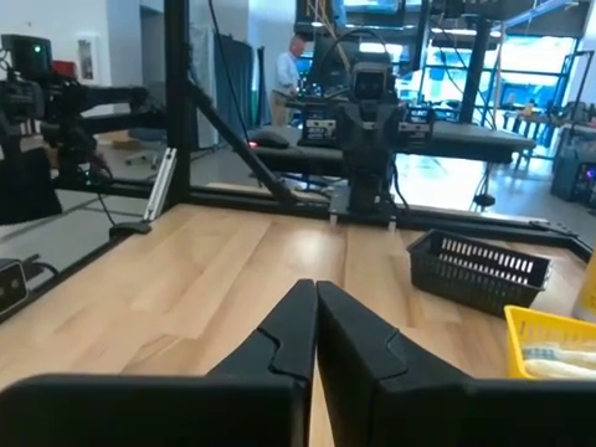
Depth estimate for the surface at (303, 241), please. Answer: It's roughly 65 cm from the lens.
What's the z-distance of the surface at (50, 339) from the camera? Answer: Roughly 36 cm from the viewpoint.
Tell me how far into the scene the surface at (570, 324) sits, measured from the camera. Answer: Roughly 37 cm.
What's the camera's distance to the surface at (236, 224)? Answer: About 70 cm from the camera.
